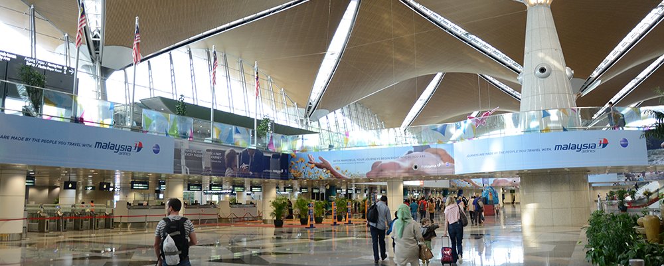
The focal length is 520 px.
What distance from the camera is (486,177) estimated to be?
28.2 meters

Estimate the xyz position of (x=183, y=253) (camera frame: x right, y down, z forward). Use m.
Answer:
(-1.64, 1.32, 5.80)

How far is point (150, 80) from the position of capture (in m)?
36.2

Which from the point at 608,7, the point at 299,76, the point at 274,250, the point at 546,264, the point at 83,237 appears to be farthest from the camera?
the point at 299,76

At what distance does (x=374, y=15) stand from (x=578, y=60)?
16439mm

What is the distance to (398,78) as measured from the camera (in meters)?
46.5

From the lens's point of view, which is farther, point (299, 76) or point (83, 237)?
point (299, 76)

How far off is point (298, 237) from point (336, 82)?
27.4m

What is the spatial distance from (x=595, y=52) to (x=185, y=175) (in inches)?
1192

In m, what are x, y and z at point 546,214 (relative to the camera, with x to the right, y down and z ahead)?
(8.99, 3.40, 21.97)

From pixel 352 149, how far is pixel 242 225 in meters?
7.30

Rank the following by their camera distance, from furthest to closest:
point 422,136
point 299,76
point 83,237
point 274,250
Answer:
point 299,76
point 422,136
point 83,237
point 274,250

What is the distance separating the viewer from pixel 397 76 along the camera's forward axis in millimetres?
45688

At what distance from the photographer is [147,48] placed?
1275 inches

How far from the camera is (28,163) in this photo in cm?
1653

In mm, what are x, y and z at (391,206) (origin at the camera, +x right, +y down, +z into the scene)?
(3568, 4405, 31516)

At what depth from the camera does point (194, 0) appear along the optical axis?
28891 mm

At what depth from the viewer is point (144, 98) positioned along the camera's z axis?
1389 inches

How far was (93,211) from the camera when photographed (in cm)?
2716

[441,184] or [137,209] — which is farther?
[441,184]

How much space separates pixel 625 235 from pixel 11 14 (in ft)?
101

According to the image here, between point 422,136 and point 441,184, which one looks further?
point 441,184

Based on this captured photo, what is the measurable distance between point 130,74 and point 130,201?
855cm
